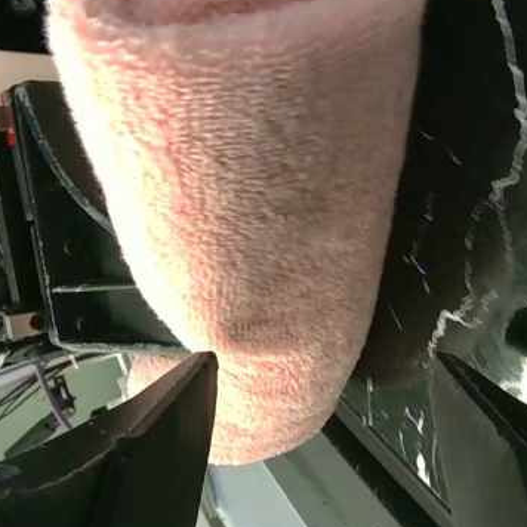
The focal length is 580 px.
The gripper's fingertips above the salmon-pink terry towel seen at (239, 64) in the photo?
no
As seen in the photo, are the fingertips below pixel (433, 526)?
no
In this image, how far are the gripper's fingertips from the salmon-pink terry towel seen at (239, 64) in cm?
7.7 cm
